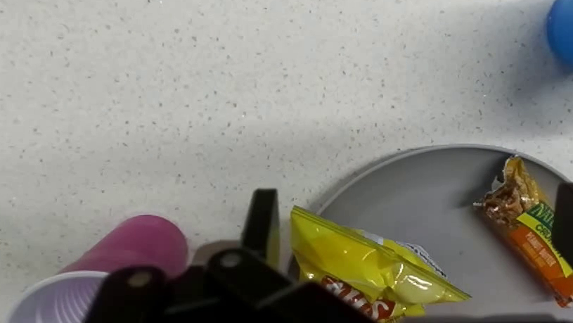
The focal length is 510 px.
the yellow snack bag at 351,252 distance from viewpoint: 0.329 m.
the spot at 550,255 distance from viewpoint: 0.367 m.
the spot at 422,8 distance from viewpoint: 0.344 m.
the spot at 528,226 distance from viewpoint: 0.359 m.
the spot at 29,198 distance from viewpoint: 0.377 m.
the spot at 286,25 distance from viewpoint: 0.346 m.
